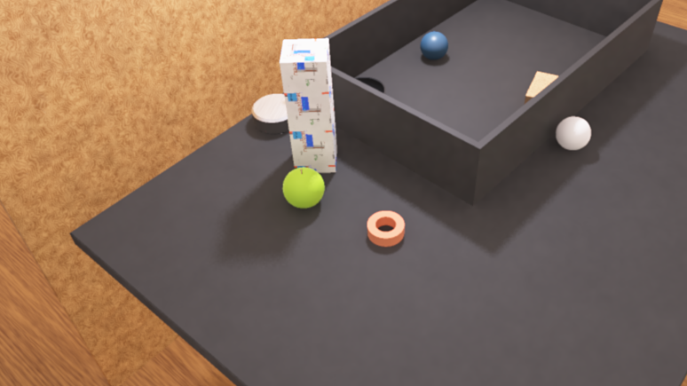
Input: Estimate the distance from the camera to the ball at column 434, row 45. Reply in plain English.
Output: The distance between the lens and the ball at column 434, row 45 is 128.1 cm.
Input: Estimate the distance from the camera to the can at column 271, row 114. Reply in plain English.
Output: The distance between the lens and the can at column 271, row 114 is 116.5 cm.
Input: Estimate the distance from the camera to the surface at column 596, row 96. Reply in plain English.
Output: The distance between the lens and the surface at column 596, row 96 is 121.2 cm.
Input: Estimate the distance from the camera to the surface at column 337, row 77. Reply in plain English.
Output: The distance between the lens and the surface at column 337, row 77 is 109.9 cm.
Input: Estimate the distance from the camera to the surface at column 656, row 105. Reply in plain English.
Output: The distance between the lens and the surface at column 656, row 105 is 118.3 cm.
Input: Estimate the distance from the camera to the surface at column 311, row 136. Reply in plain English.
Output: The distance between the lens and the surface at column 311, row 136 is 104.3 cm.
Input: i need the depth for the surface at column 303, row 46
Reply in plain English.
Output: The scene depth at the surface at column 303, row 46 is 97.5 cm.
